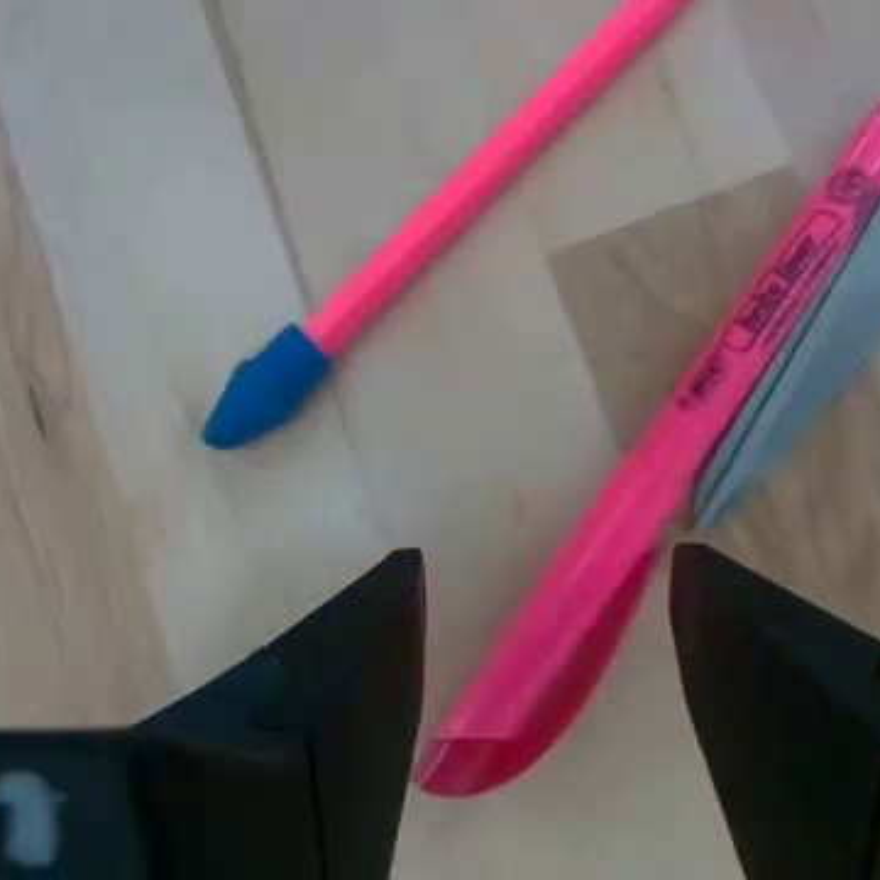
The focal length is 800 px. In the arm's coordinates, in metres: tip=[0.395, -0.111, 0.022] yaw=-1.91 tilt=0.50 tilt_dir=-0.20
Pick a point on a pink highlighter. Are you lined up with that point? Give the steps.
Pink highlighter: pixel (519, 705)
Where the gripper would land: (557, 583)
Offset right in the image ≈ -0.006 m
Offset up in the image ≈ -0.019 m
Image right, in the arm's axes = (cos(yaw), sin(yaw)) = (cos(-1.91), sin(-1.91)) = (-0.333, -0.943)
Image up, in the arm's axes = (-sin(yaw), cos(yaw)) = (0.943, -0.333)
Move = offset right · image right + offset up · image up = -0.006 · (-0.333, -0.943) + (-0.019) · (0.943, -0.333) = (-0.016, 0.012) m
Target = tip + move = (0.395, -0.111) + (-0.016, 0.012) = (0.379, -0.099) m
Length of the move = √((-0.016)² + 0.012²) = 0.02000 m
Lined up (within 0.02 m)? 0.02000 ≥ 0.02, so no
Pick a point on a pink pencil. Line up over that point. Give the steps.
Pink pencil: pixel (275, 380)
Where the gripper would land: (557, 583)
Offset right in the image ≈ -0.047 m
Offset up in the image ≈ 0.034 m
Image right, in the arm's axes = (cos(yaw), sin(yaw)) = (cos(-1.91), sin(-1.91)) = (-0.333, -0.943)
Image up, in the arm's axes = (-sin(yaw), cos(yaw)) = (0.943, -0.333)
Move = offset right · image right + offset up · image up = -0.047 · (-0.333, -0.943) + 0.034 · (0.943, -0.333) = (0.048, 0.033) m
Target = tip + move = (0.395, -0.111) + (0.048, 0.033) = (0.443, -0.078) m
Length of the move = √(0.048² + 0.033²) = 0.058 m
Lined up before moving (within 0.02 m)? 0.058 ≥ 0.02, so no
